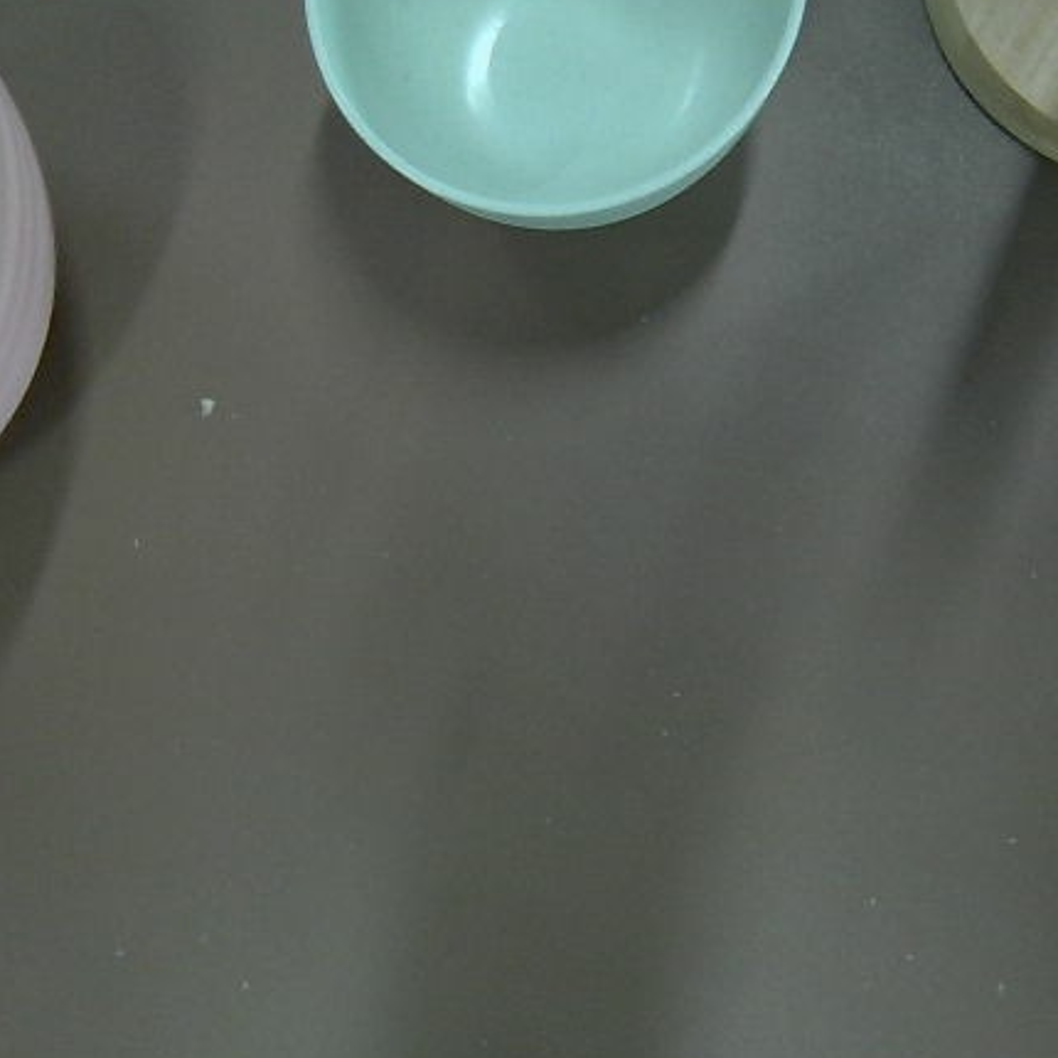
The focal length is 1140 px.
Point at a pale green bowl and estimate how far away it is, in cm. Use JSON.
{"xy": [552, 109], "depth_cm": 35.1}
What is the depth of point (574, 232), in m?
0.355
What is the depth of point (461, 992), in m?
0.344
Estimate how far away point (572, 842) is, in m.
0.344
